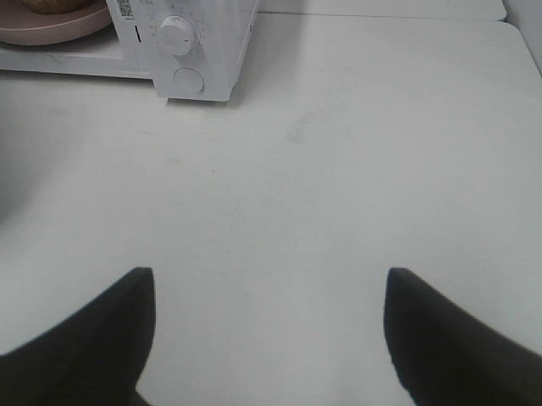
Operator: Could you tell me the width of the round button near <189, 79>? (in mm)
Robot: Approximately 35 millimeters.
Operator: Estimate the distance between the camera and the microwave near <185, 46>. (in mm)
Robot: Approximately 448 millimeters.
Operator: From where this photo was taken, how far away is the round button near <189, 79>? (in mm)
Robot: Approximately 500 millimeters.
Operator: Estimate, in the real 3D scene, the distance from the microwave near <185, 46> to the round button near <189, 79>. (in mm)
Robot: Approximately 57 millimeters.
